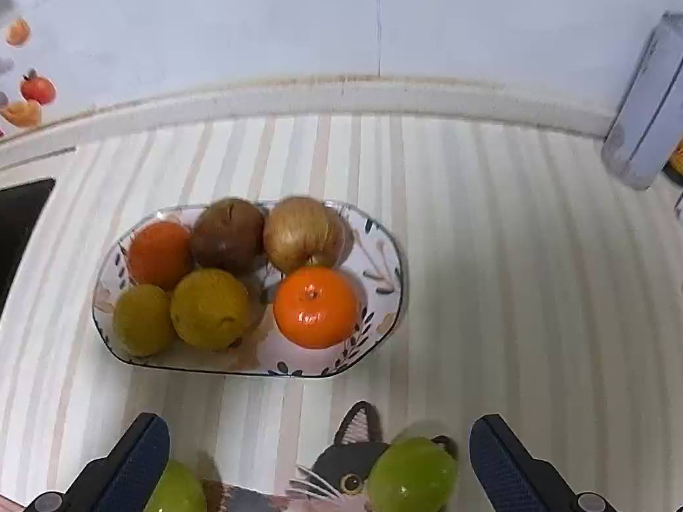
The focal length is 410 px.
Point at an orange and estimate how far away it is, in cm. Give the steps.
Pixel: (314, 303)
Edge pixels: (273, 307), (357, 307)
Apparent size = 357 − 273 = 84 px
Real size ≈ 6.0 cm
Distance from the camera = focal length × real size ÷ apparent size = 410 × 6.0 ÷ 84 = 29.3 cm
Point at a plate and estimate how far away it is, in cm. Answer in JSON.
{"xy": [373, 265], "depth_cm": 33.4}
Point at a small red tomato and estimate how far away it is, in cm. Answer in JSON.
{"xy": [38, 90], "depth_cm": 39.1}
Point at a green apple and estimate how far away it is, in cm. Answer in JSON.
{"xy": [409, 484], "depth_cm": 23.3}
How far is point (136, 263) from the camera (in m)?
0.32
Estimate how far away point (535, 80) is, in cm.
36.0
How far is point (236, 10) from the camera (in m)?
0.32
